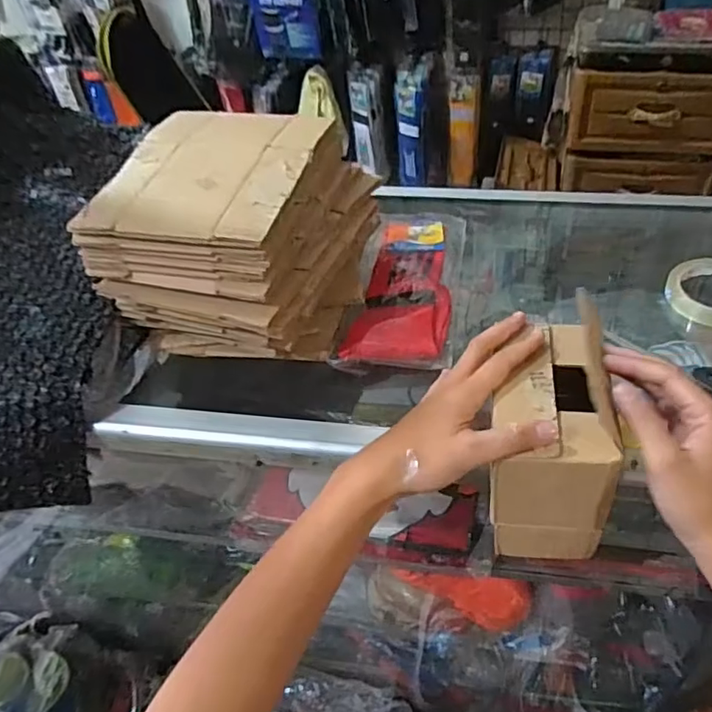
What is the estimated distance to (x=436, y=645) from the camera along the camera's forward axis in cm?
102.0

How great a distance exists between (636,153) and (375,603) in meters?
1.360

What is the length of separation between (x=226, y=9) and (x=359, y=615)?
1713mm

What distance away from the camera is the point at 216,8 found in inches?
70.68

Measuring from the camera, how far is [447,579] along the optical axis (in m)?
0.673

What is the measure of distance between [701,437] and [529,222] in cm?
183.1

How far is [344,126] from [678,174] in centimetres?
105.1

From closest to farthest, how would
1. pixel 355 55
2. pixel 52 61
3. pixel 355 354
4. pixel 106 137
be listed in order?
pixel 355 354, pixel 106 137, pixel 355 55, pixel 52 61

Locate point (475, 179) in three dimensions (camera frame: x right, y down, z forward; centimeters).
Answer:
(42.4, -58.4, 194.4)

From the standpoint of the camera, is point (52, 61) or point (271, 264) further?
point (52, 61)

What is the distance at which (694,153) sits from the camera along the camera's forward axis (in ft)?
4.706

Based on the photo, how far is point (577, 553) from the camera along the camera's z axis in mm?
390

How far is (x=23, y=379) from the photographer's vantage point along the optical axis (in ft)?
1.723

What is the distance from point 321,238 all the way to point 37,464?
314 millimetres

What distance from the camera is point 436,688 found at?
0.974 metres

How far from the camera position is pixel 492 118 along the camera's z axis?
73.63 inches

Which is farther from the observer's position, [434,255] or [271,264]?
[434,255]

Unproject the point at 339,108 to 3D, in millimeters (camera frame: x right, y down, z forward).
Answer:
(-27, -778, 1943)

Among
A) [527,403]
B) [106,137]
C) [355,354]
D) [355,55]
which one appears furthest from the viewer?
[355,55]

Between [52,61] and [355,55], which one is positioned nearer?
[355,55]

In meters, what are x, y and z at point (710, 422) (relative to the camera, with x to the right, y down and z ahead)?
(0.213, 0.040, 0.309)

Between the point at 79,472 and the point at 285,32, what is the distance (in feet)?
5.195

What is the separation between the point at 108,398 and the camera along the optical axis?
0.547 meters
